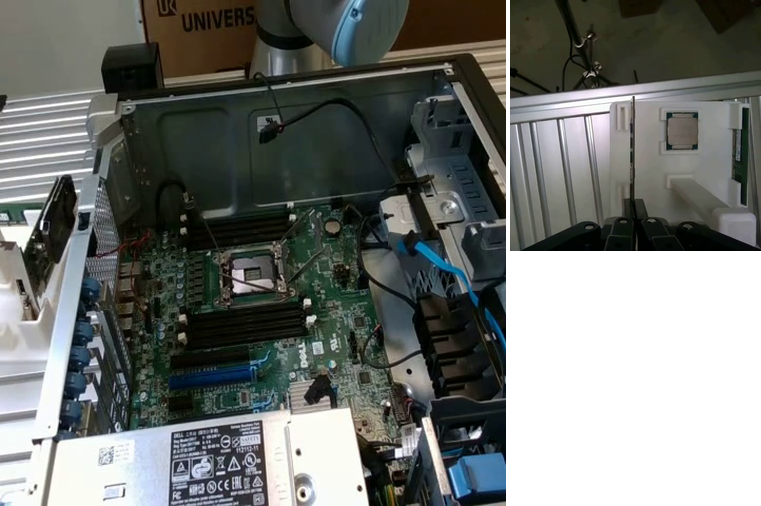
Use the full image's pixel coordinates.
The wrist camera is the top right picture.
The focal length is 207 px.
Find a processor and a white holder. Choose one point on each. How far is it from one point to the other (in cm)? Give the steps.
Processor: at (681, 131), depth ≈ 28.4 cm
White holder: at (649, 167), depth ≈ 29.5 cm
Offset in the image plane ≈ 6.7 cm
Depth offset = 29.5 - 28.4 = 1.1 cm
Straight-line distance = sqrt(offset in the image plane^2 + depth offset^2) = sqrt(6.7^2 + 1.1^2) = 6.8 cm
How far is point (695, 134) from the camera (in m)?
0.286
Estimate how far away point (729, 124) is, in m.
0.298
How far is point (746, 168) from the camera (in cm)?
27.7
